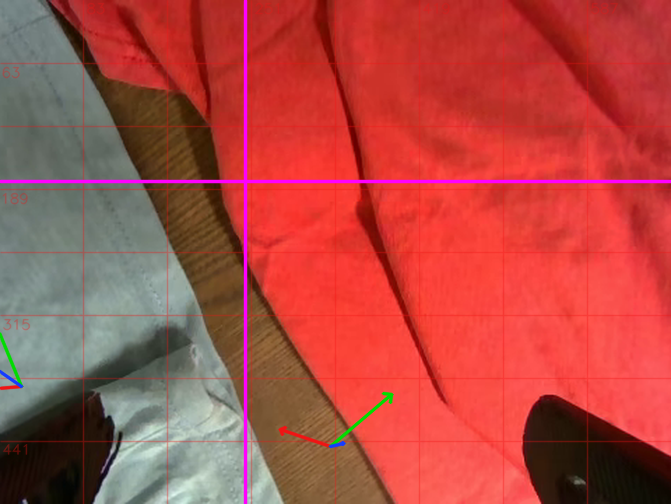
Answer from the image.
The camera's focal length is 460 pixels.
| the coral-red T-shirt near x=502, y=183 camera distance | 21 cm. |
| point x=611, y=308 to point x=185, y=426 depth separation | 3 cm. |
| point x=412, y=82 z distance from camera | 19 cm. |
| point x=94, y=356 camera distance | 19 cm. |
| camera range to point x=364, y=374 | 21 cm. |
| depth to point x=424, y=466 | 22 cm. |
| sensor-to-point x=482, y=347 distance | 22 cm. |
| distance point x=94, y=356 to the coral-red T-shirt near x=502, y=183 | 19 cm. |
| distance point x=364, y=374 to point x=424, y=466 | 6 cm. |
